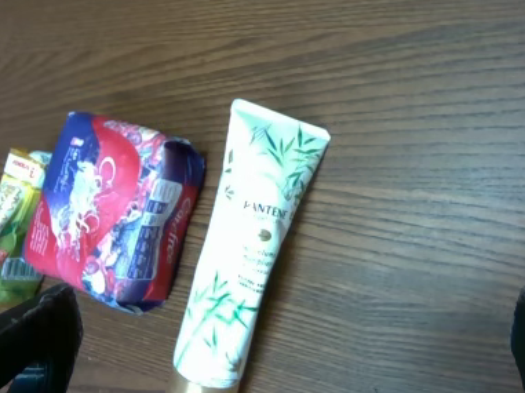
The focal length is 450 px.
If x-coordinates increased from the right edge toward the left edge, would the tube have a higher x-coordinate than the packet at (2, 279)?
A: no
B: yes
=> A: no
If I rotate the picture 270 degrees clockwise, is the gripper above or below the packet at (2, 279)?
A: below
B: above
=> B: above
